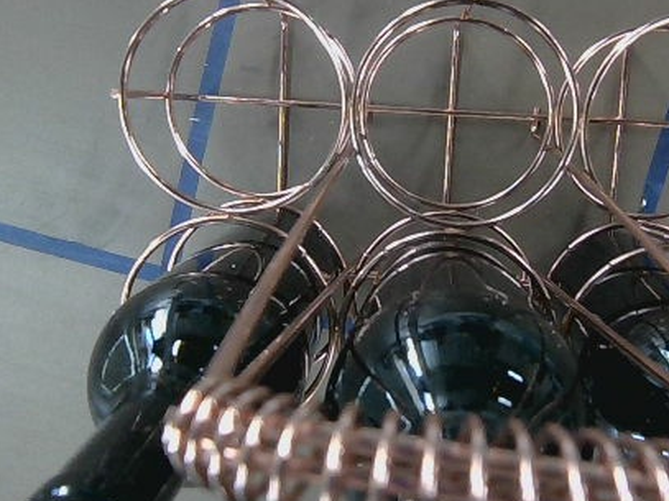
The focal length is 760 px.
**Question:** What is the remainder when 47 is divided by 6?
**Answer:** The remainder when 47 is divided by 6 is 5.

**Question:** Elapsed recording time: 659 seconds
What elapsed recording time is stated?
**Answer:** The stated elapsed recording time is 659 seconds.

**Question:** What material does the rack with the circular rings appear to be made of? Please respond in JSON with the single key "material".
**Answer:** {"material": "metal wire"}

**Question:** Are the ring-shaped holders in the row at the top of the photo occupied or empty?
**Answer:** Empty

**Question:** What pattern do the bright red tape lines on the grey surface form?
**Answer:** The tape lines on the grey surface are blue rather than red, and they cross or meet one another.

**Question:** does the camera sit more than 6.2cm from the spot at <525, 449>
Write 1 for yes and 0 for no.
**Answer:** 1

